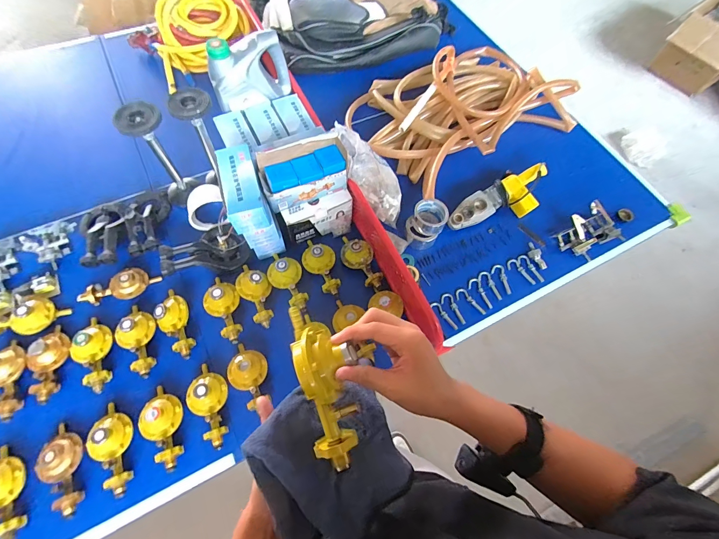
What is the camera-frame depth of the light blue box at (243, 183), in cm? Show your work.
Edges: (229, 147), (258, 229)
Real size across the view ≈ 19.4 cm
Apparent size = √((258 - 229)² + (229 - 147)²) = 87 px
Focal length ≈ 340 px
Depth = focal length × real size / apparent size = 340 × 19.4 / 87 = 75.8 cm
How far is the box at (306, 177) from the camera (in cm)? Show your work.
Edges: (261, 183), (346, 152)
Real size across the view ≈ 21.2 cm
Apparent size = √((346 - 261)² + (183 - 152)²) = 90 px
Depth = focal length × real size / apparent size = 340 × 21.2 / 90 = 80.1 cm
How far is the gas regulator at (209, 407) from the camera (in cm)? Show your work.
Edges: (205, 364), (205, 440)
Real size across the view ≈ 16.1 cm
Apparent size = 440 - 364 = 76 px
Depth = focal length × real size / apparent size = 340 × 16.1 / 76 = 72.0 cm
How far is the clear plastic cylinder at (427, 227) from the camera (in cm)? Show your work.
Edges: (439, 200), (412, 247)
Real size across the view ≈ 14.5 cm
Apparent size = √((439 - 412)² + (247 - 200)²) = 54 px
Depth = focal length × real size / apparent size = 340 × 14.5 / 54 = 91.3 cm
